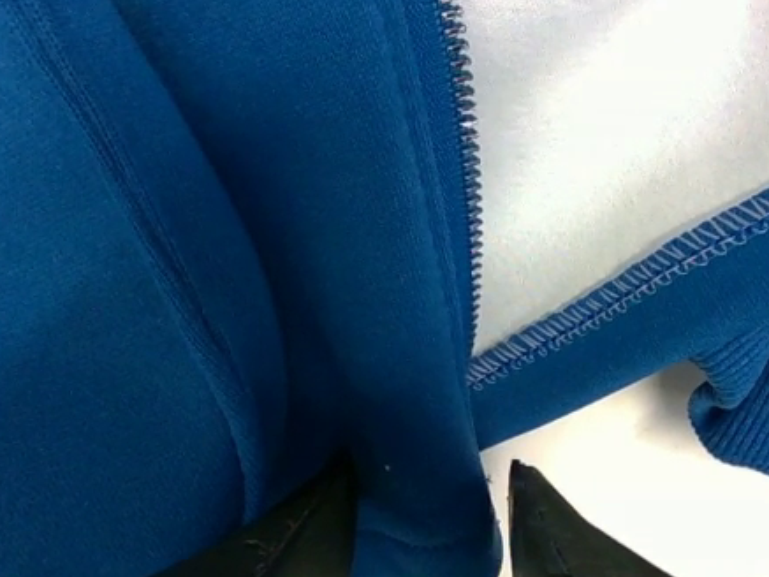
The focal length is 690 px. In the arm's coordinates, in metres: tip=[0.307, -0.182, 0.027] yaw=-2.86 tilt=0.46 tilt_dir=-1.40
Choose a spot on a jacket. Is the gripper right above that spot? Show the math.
Jacket: pixel (157, 233)
Where the gripper would land: (431, 477)
Offset right in the picture ≈ -0.041 m
Offset up in the picture ≈ 0.057 m
Picture right, in the arm's axes = (cos(yaw), sin(yaw)) = (cos(-2.86), sin(-2.86)) = (-0.961, -0.278)
Picture up, in the arm's axes = (-sin(yaw), cos(yaw)) = (0.278, -0.961)
Move = offset right × picture right + offset up × picture up = -0.041 × (-0.961, -0.278) + 0.057 × (0.278, -0.961) = (0.055, -0.043) m
Target = tip + move = (0.307, -0.182) + (0.055, -0.043) = (0.362, -0.225) m
Length of the move = √(0.055² + (-0.043)²) = 0.070 m
Lined up (within 0.02 m)? 0.070 ≥ 0.02, so no
